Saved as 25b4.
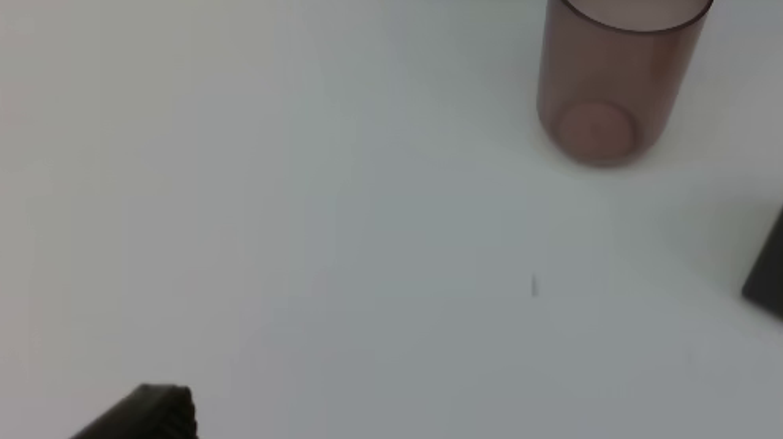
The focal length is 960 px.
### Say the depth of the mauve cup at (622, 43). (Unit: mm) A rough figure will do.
383 millimetres

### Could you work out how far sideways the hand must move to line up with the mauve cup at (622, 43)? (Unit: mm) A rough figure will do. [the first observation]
53 millimetres to the right

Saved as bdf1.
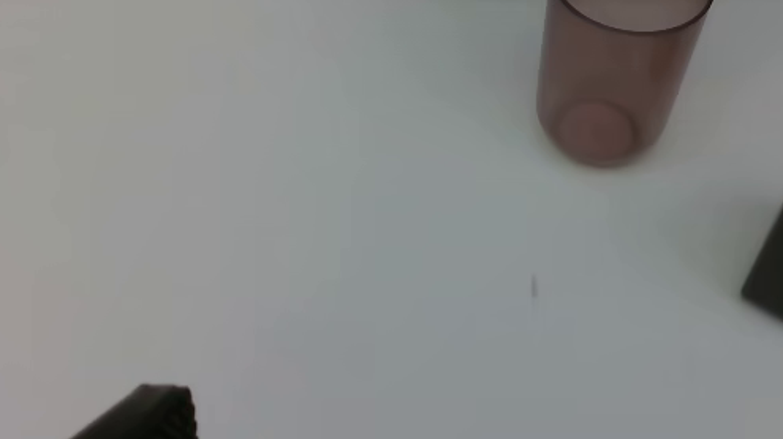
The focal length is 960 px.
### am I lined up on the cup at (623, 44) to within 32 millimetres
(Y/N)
N

